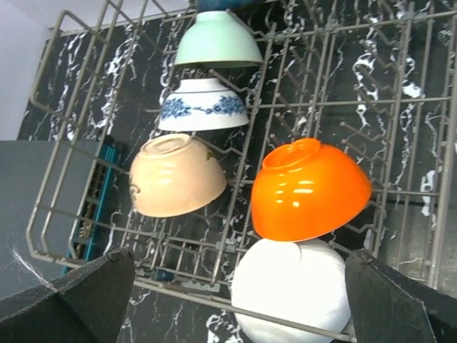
Could you tell me whether the orange bowl @ (311, 195) would fit into a gap 4 cm wide?
A: Yes
B: No
B
What does the tan bowl @ (178, 178) measure across?
A: 10.1 cm
B: 21.0 cm
A
Before I go further, how long is the blue-patterned bowl @ (203, 106)?
A: 14.3 cm
B: 20.5 cm
C: 29.2 cm
D: 10.0 cm
D
Between the blue-patterned bowl @ (203, 106) and the orange bowl @ (311, 195), which is at greater depth?
A: the orange bowl
B: the blue-patterned bowl
B
So how far away from us is the tan bowl @ (178, 178) in this picture?
A: 40.8 cm
B: 73.1 cm
A
